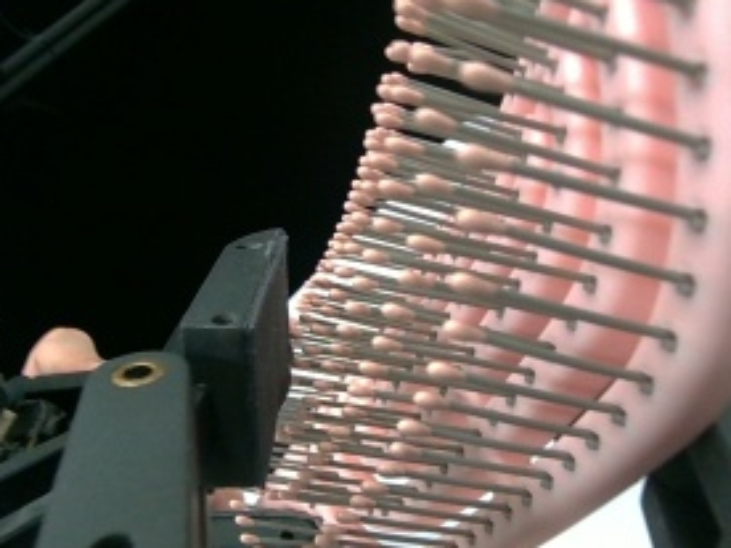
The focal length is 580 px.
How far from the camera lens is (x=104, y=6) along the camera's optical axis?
0.964 m

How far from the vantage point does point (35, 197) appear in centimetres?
101.9

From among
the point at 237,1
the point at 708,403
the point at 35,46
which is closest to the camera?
the point at 708,403

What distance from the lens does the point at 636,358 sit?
6.7 centimetres

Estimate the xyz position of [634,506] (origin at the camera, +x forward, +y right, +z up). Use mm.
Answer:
(217, 102, -89)

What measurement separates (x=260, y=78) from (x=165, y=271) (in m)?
0.421

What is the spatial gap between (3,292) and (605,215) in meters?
1.188

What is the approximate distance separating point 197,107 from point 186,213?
0.662 ft

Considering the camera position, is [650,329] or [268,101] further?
[268,101]

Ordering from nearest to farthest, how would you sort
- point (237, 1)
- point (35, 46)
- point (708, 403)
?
point (708, 403) → point (35, 46) → point (237, 1)

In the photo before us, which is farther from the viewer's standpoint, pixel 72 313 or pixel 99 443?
pixel 72 313

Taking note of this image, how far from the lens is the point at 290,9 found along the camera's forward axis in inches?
43.10

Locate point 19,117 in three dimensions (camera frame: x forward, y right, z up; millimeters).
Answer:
(976, -590, 267)

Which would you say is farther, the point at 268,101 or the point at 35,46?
the point at 268,101

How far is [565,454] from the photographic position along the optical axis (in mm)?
77

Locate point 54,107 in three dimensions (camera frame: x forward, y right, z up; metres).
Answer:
(0.994, -0.540, 0.289)

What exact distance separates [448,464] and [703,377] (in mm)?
40

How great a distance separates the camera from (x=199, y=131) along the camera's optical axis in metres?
1.095

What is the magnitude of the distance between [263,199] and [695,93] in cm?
114.2

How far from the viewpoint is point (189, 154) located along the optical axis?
1.099m

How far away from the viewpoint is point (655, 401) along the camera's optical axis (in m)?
0.066

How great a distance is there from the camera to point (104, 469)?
62 mm
